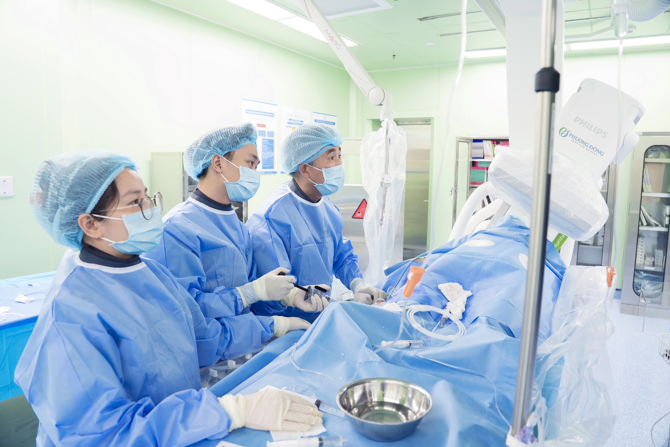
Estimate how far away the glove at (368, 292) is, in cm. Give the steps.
Edges: (353, 282), (385, 298)
Real span ~ 13.6 cm
Span in the image = sqrt((385 - 353)**2 + (298 - 282)**2) = 36 px
Focal length ~ 450 px
Depth = focal length * real span / span in the image = 450 * 13.6 / 36 = 170.0 cm
